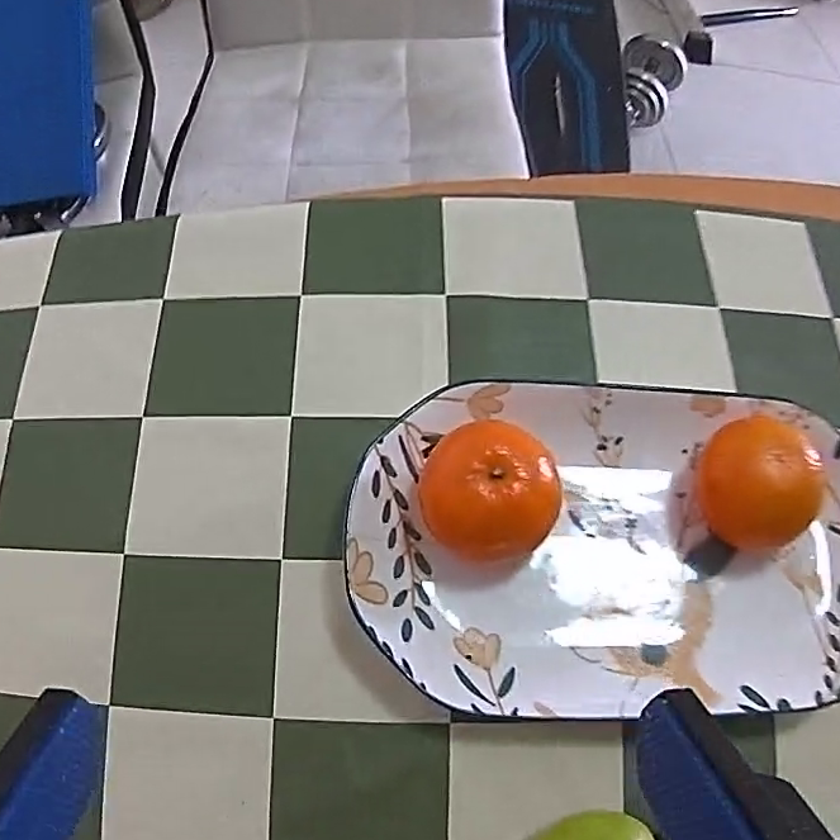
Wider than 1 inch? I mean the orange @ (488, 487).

Yep

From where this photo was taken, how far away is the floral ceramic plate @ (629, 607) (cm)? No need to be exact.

34

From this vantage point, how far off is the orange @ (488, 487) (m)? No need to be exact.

0.32

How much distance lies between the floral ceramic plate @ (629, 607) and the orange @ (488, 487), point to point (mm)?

95

